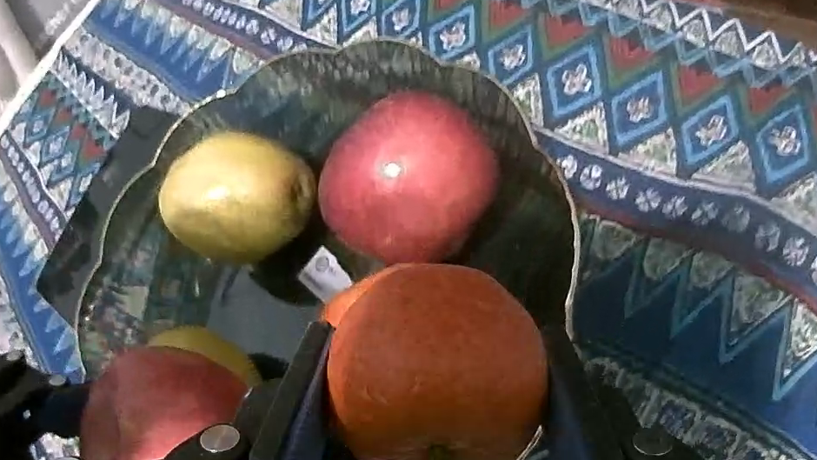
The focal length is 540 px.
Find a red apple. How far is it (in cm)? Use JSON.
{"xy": [410, 178], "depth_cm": 18.5}
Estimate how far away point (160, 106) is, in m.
0.349
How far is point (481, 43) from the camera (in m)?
0.273
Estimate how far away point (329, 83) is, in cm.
25.5
